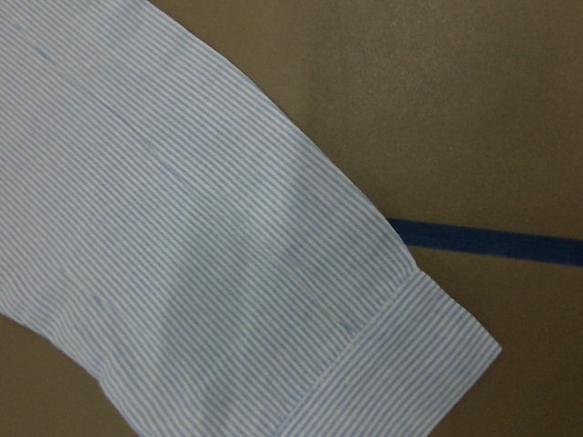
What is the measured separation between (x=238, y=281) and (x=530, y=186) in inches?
4.81

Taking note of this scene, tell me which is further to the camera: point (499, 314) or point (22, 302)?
point (22, 302)

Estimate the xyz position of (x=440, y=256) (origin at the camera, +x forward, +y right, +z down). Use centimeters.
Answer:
(16.7, 5.9, 1.5)

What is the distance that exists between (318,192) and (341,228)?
0.018 m

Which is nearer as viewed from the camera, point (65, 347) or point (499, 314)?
point (499, 314)

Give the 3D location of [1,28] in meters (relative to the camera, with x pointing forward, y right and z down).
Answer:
(0.213, -0.147, -0.097)

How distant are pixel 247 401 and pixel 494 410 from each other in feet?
0.309

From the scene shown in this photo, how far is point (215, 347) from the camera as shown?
0.175m

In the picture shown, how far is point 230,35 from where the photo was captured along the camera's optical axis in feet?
0.634

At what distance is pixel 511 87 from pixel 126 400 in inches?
8.05

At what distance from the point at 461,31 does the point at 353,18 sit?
0.149ft

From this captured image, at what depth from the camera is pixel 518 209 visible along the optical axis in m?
0.165

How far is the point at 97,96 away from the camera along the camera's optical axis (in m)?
0.199

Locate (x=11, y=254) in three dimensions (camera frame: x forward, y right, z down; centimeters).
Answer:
(19.6, -12.9, 1.7)

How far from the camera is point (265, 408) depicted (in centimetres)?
16.9

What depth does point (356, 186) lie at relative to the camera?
0.577 feet

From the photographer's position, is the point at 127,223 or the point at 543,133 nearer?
the point at 543,133

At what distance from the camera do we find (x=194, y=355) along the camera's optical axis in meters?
0.176

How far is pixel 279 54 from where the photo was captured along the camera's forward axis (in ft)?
0.619

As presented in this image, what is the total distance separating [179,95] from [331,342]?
0.127m

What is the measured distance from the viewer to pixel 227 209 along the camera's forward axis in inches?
7.14
